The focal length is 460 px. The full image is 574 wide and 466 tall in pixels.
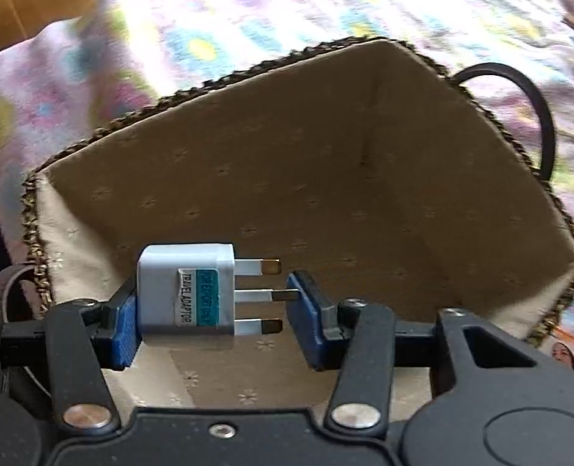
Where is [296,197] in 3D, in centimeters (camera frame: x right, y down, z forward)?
(0.6, -2.3, 29.4)

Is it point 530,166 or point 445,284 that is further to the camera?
point 445,284

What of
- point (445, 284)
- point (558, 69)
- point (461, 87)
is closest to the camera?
point (461, 87)

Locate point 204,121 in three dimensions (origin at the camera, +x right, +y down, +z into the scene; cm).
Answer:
(-4.2, -5.8, 22.9)

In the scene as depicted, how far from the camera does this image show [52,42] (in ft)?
1.150

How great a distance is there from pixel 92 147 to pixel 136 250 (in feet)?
0.255

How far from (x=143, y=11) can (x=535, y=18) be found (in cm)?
53.1

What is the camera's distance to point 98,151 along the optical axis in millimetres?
206

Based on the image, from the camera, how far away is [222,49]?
1.221 feet

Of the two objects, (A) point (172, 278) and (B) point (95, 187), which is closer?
(A) point (172, 278)

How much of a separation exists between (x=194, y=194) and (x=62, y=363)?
190 millimetres

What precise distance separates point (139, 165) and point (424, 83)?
0.543 feet

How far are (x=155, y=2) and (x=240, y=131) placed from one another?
233 mm

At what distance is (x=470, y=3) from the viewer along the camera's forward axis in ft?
1.744

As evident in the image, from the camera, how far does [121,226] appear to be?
0.797ft

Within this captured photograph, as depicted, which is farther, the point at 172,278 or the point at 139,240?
the point at 139,240

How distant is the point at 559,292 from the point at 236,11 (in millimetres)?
375

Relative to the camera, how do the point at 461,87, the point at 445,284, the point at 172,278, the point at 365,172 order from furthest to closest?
1. the point at 365,172
2. the point at 445,284
3. the point at 461,87
4. the point at 172,278

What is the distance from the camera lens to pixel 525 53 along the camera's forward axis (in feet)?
1.593

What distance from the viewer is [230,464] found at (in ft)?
0.182

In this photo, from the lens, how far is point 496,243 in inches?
9.30

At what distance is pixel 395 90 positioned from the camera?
262 mm

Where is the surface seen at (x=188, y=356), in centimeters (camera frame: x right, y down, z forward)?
(-5.3, 7.0, 24.5)
